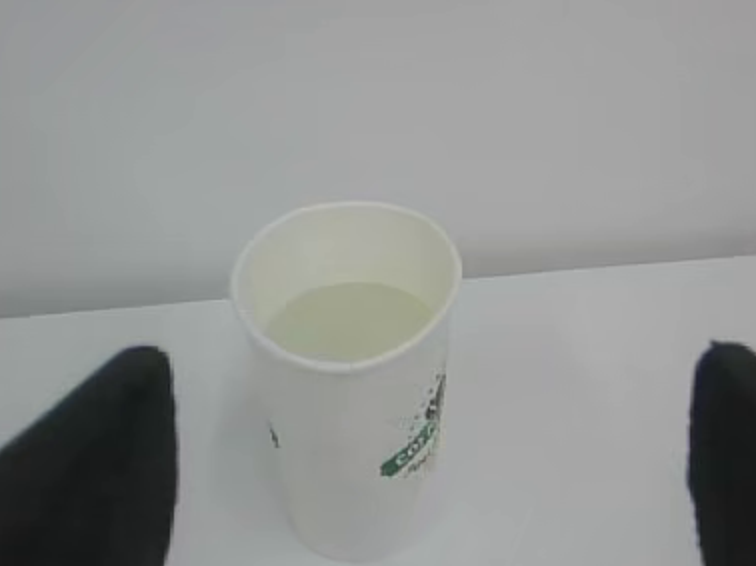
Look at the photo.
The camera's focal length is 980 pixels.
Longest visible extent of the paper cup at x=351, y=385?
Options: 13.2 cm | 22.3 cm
13.2 cm
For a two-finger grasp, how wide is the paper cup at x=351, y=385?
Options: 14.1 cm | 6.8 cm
6.8 cm
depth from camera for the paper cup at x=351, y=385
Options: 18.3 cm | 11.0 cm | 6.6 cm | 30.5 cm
30.5 cm
